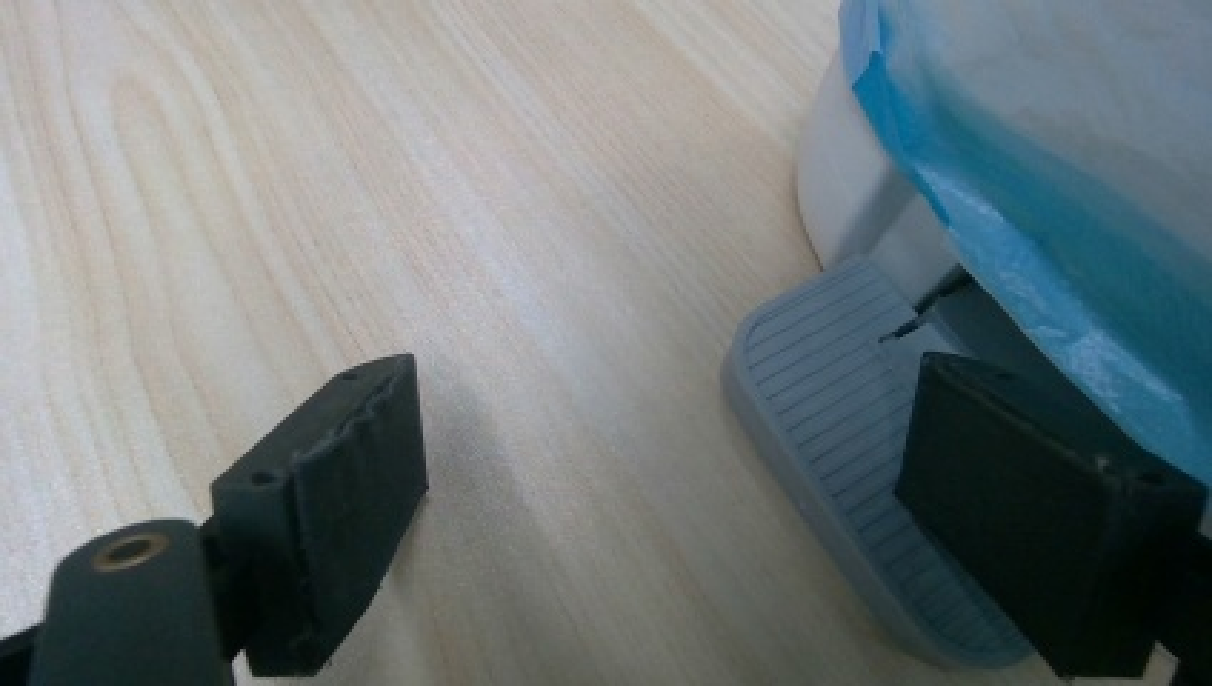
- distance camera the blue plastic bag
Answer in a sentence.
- I'd say 71 mm.
